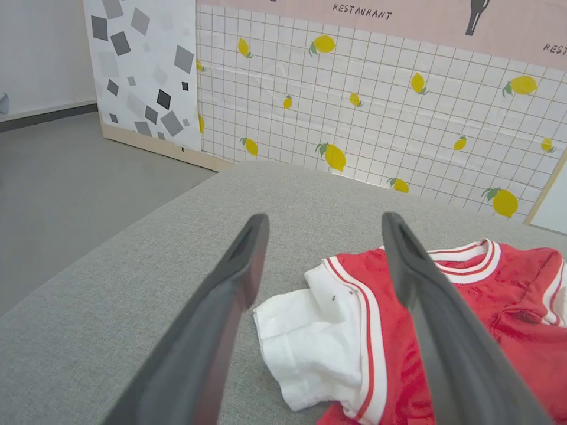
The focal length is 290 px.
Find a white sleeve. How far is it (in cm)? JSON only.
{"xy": [292, 338], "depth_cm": 20.2}
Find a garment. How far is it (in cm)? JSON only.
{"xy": [339, 349], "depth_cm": 19.7}
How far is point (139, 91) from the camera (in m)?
1.152
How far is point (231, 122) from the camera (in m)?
1.094
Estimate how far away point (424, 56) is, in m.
0.815
